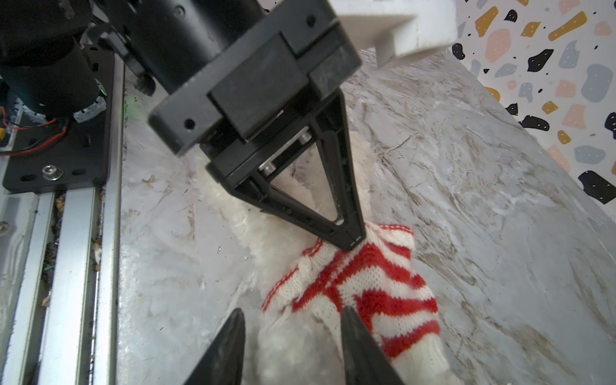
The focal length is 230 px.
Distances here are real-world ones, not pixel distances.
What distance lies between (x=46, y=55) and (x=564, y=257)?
0.618 m

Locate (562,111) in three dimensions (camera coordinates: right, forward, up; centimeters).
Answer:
(49.6, 48.9, 15.0)

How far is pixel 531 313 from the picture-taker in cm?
28.4

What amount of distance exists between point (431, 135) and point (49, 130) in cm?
49.4

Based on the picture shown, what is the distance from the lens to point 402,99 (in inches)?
17.04

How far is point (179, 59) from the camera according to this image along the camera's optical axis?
3.23 inches

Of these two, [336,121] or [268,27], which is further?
[336,121]

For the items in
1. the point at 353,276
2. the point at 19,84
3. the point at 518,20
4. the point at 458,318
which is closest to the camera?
the point at 353,276

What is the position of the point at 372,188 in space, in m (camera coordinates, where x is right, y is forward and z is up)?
(0.081, 0.306, 0.005)

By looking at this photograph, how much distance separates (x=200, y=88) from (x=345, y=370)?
10.4 cm

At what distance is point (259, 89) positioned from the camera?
0.226 ft

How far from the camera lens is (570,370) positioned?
0.263 meters

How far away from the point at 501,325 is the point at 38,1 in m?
0.476

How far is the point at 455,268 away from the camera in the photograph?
0.930 ft

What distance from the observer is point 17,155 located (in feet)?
0.624

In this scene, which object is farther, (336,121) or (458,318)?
(458,318)

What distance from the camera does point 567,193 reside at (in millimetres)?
431

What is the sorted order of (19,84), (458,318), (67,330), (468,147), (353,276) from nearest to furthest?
(353,276) < (67,330) < (19,84) < (458,318) < (468,147)

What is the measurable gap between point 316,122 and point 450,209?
0.980ft

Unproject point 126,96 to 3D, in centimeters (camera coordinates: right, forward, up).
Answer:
(-21.9, 26.6, 10.9)

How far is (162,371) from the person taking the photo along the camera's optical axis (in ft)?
0.538

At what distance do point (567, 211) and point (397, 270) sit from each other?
1.454 ft

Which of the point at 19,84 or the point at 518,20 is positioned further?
the point at 518,20
